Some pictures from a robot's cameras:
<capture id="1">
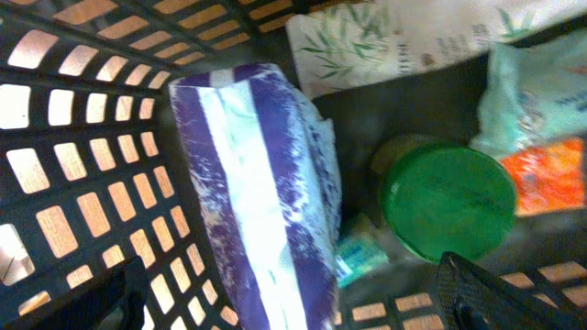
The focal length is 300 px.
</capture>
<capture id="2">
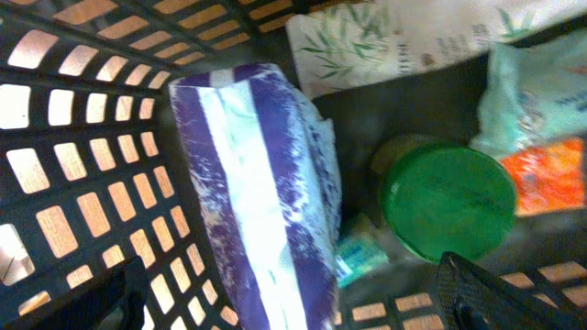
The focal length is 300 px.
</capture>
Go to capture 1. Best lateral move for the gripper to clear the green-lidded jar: left.
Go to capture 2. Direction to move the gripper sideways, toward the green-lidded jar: right.
